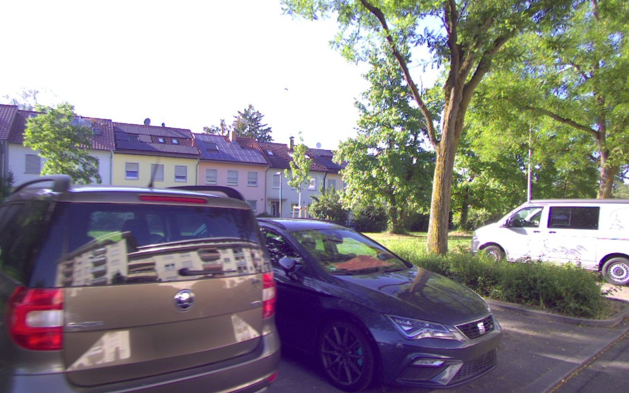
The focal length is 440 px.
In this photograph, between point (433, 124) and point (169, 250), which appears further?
point (433, 124)

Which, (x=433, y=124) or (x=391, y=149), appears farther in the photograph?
(x=391, y=149)

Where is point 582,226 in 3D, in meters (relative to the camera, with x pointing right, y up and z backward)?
(6.70, -0.73, -11.54)

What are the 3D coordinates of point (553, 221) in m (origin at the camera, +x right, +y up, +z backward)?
(6.23, -0.65, -11.96)

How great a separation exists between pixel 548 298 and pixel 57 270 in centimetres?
733

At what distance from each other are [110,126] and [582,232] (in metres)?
37.1

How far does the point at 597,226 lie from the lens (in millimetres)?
11348

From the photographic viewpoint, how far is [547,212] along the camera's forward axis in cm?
1220

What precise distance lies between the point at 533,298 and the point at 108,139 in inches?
1405

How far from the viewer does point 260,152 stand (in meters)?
45.5

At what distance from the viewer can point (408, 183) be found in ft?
92.8

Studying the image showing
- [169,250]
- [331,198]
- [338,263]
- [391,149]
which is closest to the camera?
[169,250]

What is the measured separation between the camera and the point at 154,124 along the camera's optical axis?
42954 mm

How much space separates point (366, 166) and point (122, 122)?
84.3 feet

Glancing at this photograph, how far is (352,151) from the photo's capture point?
30.9 m

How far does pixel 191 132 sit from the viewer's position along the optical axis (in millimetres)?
43650

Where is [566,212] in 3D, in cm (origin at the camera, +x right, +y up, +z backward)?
(652, -40, -1194)

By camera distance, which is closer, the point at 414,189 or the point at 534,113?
the point at 534,113

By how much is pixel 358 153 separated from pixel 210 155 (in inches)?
689

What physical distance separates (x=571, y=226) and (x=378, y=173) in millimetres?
21404

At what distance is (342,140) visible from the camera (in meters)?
29.5

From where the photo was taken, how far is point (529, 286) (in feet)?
25.4

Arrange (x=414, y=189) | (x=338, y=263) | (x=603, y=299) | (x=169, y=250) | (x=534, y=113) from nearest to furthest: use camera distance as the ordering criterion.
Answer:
(x=169, y=250)
(x=338, y=263)
(x=603, y=299)
(x=534, y=113)
(x=414, y=189)
